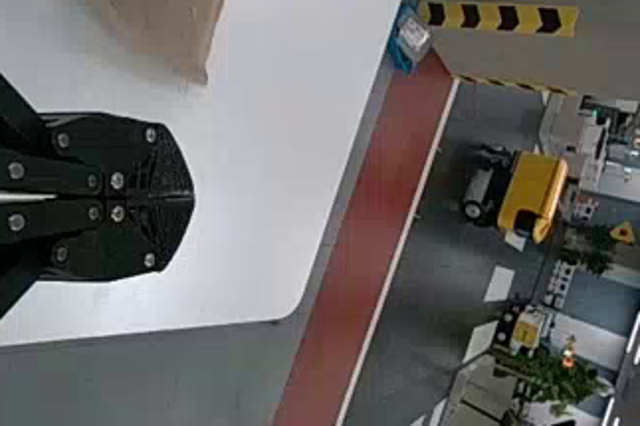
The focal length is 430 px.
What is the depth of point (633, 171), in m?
11.93
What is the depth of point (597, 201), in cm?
1251.2
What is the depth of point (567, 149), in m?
6.87
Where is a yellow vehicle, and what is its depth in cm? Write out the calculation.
Location: (518, 179)
Edge pixels: (503, 228), (525, 154)
Span in the image = √((525 − 503)² + (228 − 154)²) = 77 px
Actual span ≈ 69.5 cm
Depth = focal length × actual span ÷ span in the image = 430 × 69.5 ÷ 77 = 388.1 cm
